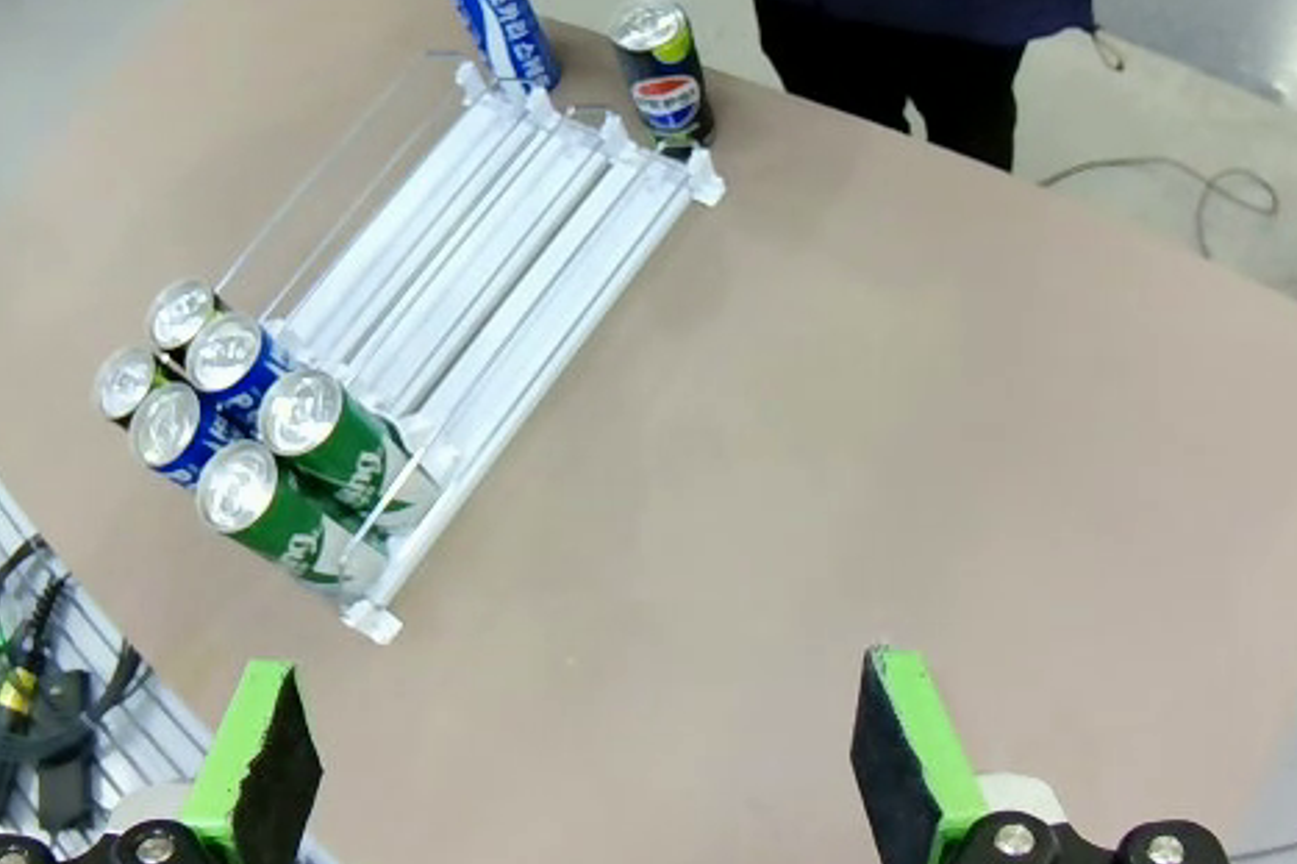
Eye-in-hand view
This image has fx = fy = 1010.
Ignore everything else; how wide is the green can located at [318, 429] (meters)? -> Around 0.049 m across.
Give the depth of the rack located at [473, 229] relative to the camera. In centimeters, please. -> It's roughly 72.5 cm from the lens.
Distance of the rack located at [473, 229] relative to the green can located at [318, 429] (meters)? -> Roughly 0.255 m.
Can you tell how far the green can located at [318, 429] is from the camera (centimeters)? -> 51.3 cm.
